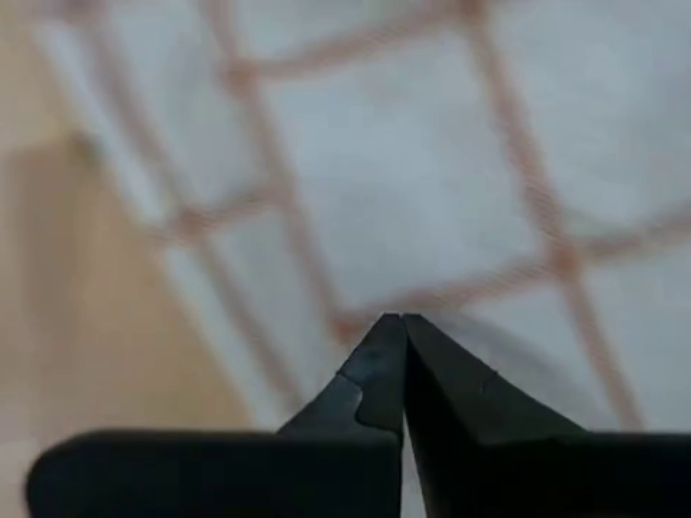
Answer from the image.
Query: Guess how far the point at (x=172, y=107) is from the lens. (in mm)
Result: 114 mm
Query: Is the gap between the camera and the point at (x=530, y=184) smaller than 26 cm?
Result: yes
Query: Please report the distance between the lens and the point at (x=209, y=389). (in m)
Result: 0.116 m
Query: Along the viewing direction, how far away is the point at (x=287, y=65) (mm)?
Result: 110 mm
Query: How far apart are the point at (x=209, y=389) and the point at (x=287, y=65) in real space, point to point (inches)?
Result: 3.2 in
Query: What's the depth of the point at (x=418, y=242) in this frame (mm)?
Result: 110 mm
